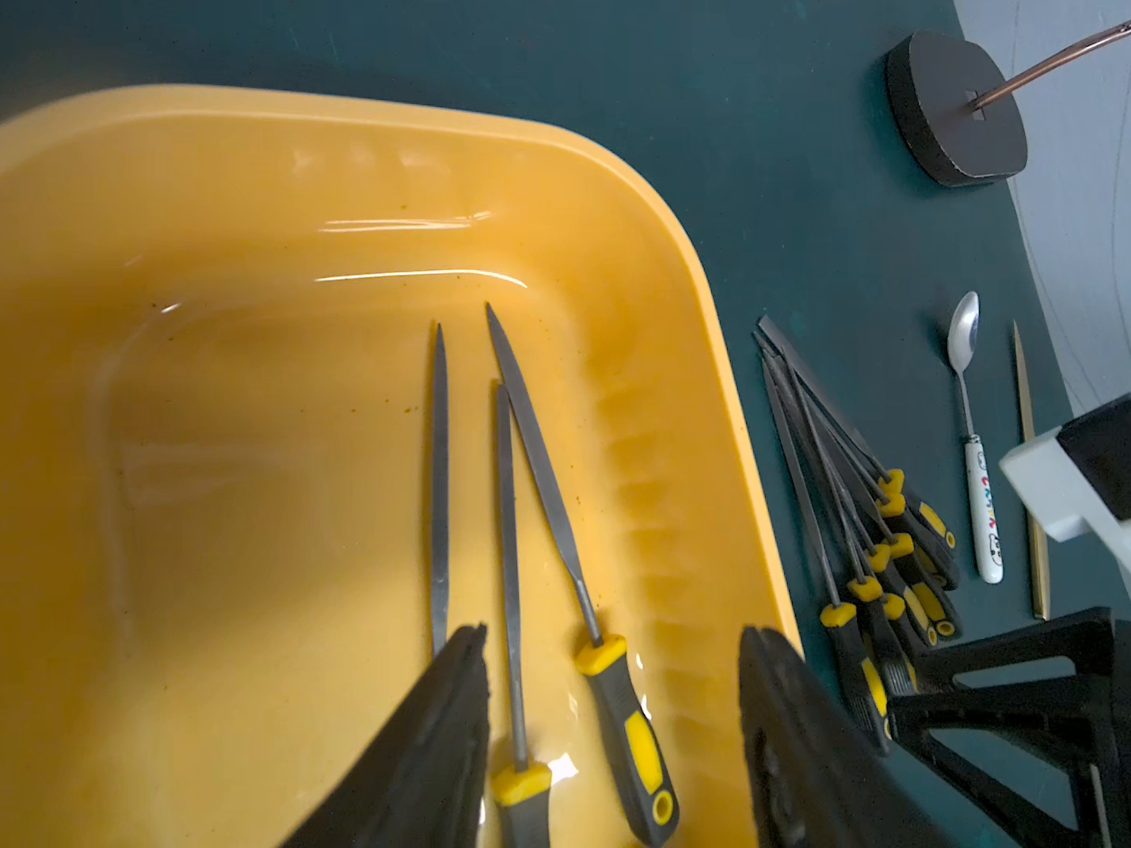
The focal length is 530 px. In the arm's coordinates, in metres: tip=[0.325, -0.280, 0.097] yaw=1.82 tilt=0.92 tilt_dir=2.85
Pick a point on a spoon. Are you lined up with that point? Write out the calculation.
Spoon: at (964, 321)
Spot straight below the gripper: (467, 605)
Gap right in the picture ≈ 0.330 m
Gap up in the picture ≈ 0.146 m
Picture right, in the arm's axes = (cos(yaw), sin(yaw)) = (cos(1.82), sin(1.82)) = (-0.247, 0.969)
Picture up, in the arm's axes = (-sin(yaw), cos(yaw)) = (-0.969, -0.247)
Move = gap right × picture right + gap up × picture up = 0.330 × (-0.247, 0.969) + 0.146 × (-0.969, -0.247) = (-0.223, 0.284) m
New position = tip + move = (0.325, -0.280) + (-0.223, 0.284) = (0.102, 0.004) m
Length of the move = √((-0.223)² + 0.284²) = 0.361 m
Lined up (within 0.02 m)? 0.361 ≥ 0.02, so no
